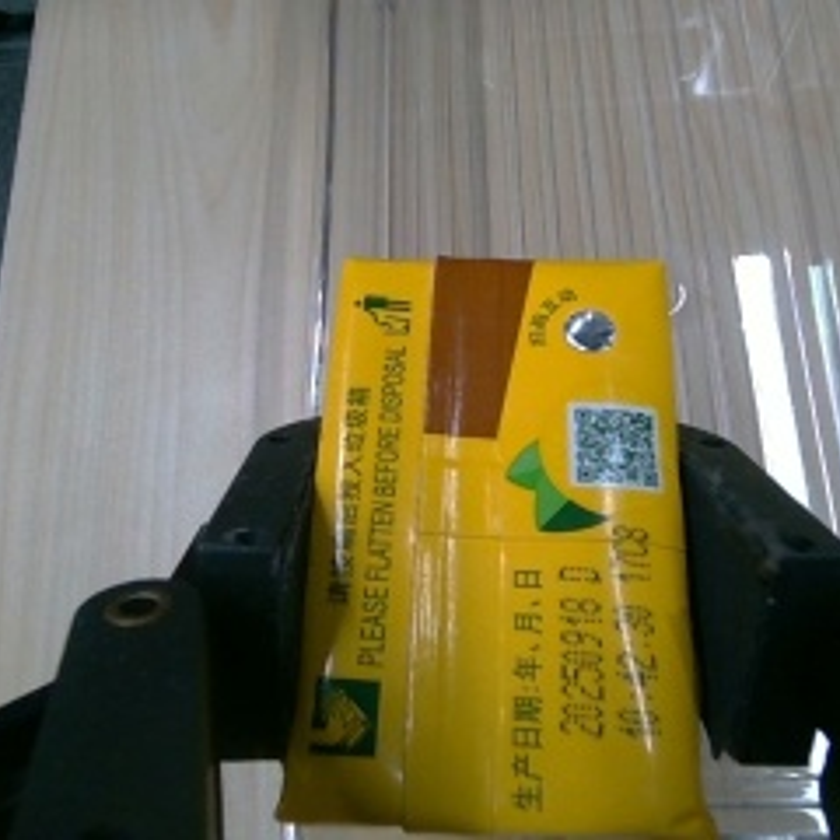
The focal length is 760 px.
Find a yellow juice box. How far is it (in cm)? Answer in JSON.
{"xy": [498, 708], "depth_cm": 6.9}
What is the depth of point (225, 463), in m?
0.208
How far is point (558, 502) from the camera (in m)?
0.076
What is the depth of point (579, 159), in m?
0.227
